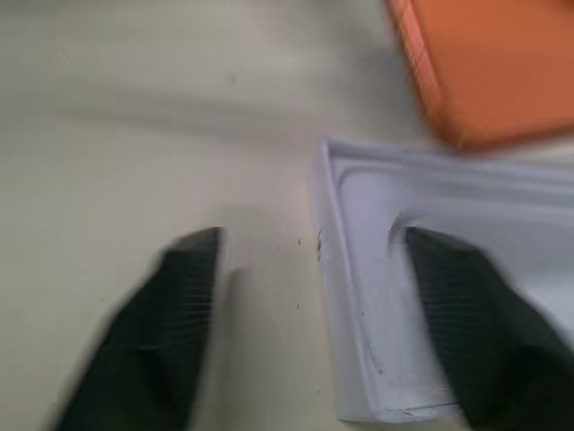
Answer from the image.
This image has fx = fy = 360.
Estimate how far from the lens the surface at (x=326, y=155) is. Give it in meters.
It's roughly 0.113 metres from the lens.
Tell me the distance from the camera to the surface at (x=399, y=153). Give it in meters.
The depth is 0.120 metres.
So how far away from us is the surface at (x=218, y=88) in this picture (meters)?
Around 0.142 metres.
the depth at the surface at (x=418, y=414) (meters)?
It's roughly 0.081 metres from the lens.
